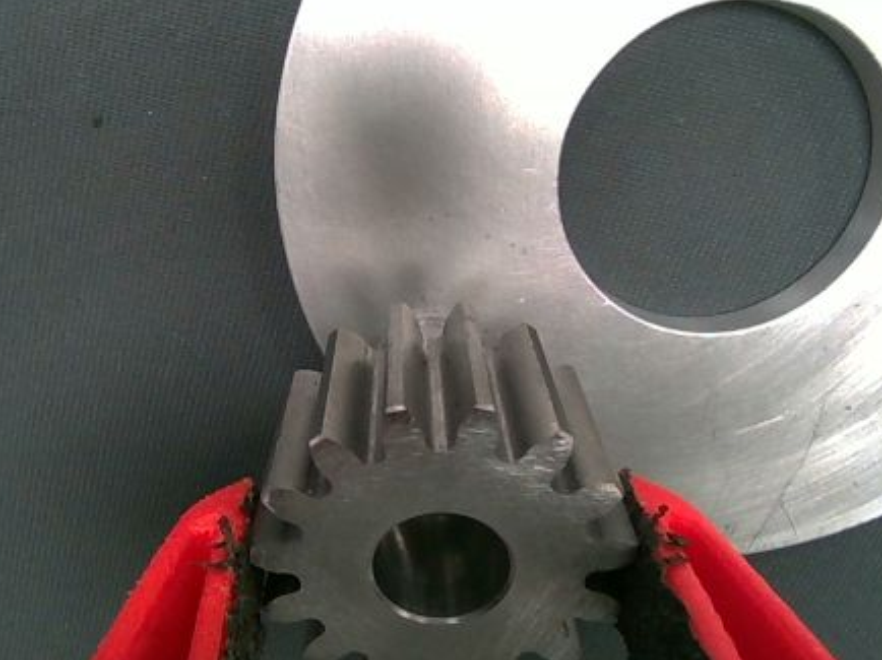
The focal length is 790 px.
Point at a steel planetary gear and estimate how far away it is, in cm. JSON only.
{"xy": [442, 510], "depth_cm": 8.2}
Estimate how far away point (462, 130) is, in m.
0.12
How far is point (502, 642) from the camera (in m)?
0.09
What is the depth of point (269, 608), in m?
0.09
